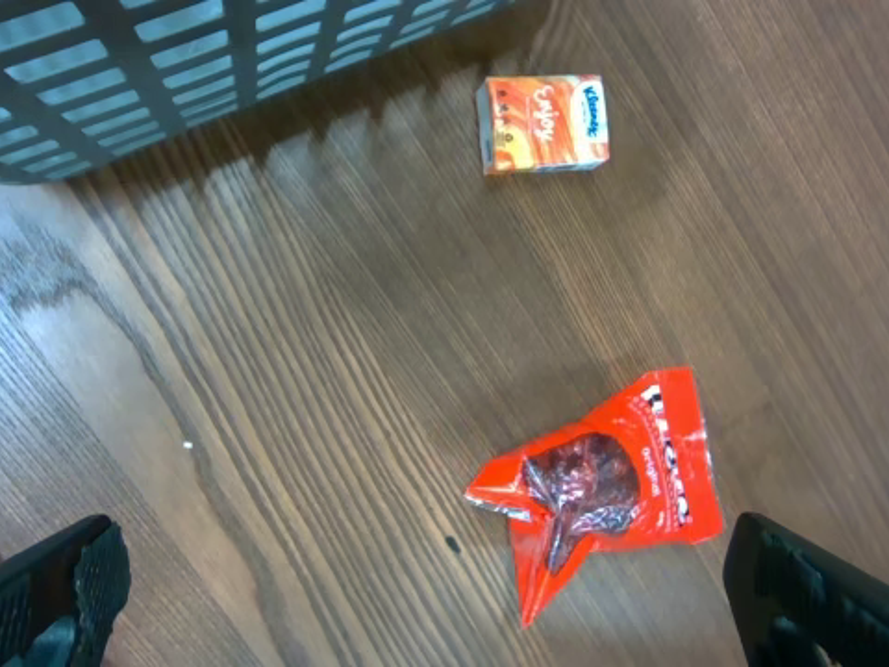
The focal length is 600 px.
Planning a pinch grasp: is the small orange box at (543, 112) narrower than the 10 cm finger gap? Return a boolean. true
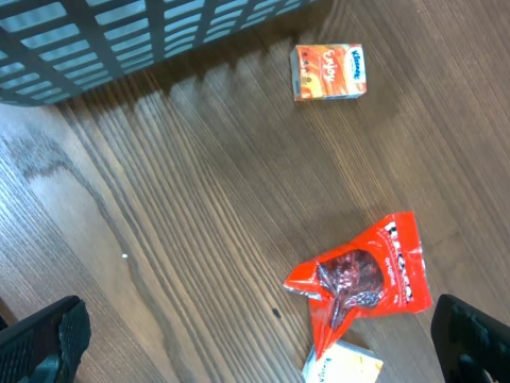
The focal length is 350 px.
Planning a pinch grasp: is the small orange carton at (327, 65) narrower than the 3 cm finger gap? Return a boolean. false
